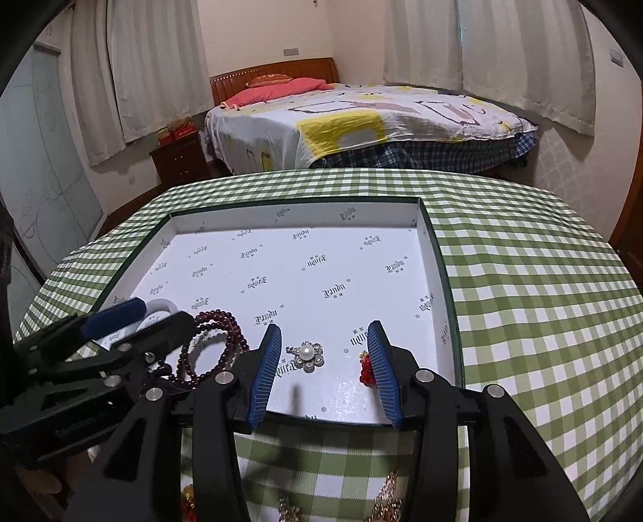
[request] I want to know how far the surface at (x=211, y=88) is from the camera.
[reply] 162 cm.
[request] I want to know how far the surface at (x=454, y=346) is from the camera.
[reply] 12 cm.
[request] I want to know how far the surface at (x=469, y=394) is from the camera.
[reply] 7 cm.
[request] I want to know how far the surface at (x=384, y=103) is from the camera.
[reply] 65 cm.
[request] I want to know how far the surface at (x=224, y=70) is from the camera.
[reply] 163 cm.
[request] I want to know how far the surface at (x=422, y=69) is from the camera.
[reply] 124 cm.
